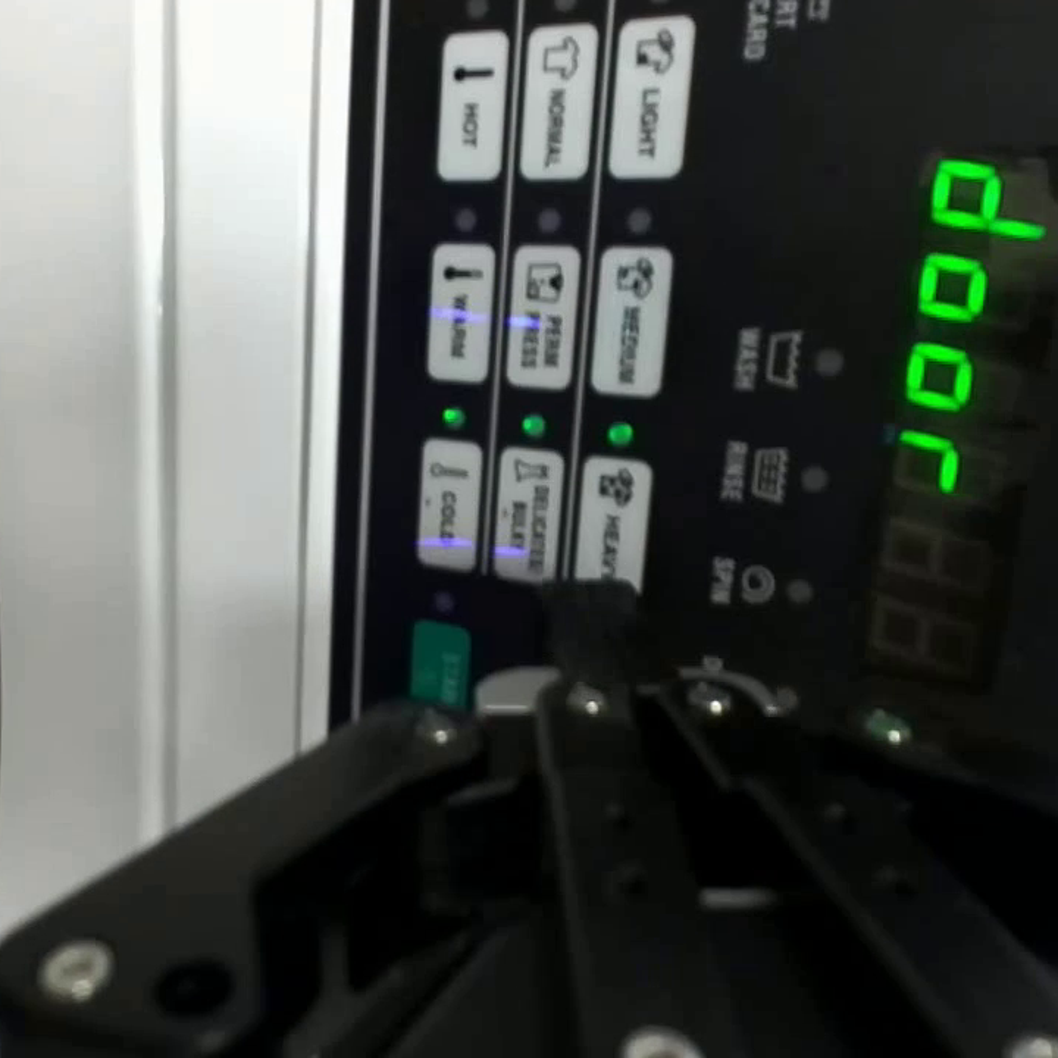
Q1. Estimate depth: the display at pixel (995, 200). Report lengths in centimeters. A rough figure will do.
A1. 16 cm, roughly.

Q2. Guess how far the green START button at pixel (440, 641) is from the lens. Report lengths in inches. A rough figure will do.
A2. 8 in, roughly.

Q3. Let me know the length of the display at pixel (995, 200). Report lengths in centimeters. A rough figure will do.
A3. That's around 8 cm.

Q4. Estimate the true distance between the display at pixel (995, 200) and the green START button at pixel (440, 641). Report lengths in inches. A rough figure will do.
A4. Approximately 5 in.

